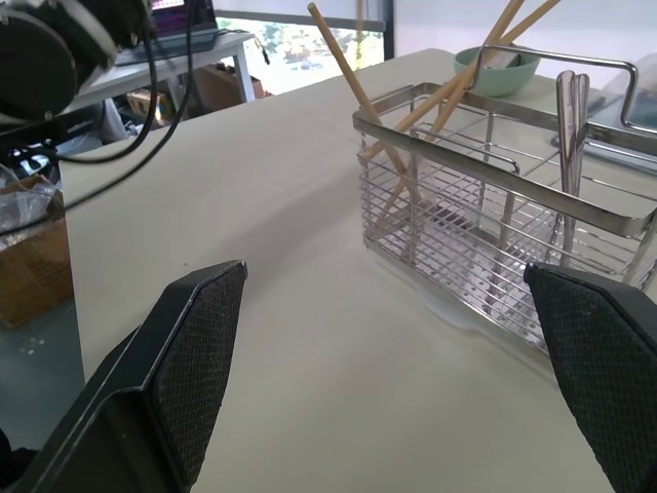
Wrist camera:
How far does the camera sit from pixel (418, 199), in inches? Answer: approximately 11.9 inches
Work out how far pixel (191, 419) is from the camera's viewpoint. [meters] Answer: approximately 0.068 meters
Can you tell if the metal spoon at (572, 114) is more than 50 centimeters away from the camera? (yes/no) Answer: no
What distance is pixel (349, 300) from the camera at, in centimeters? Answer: approximately 35.0 centimeters
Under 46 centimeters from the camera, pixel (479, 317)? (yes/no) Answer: yes
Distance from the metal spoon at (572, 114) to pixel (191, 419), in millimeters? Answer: approximately 256 millimeters
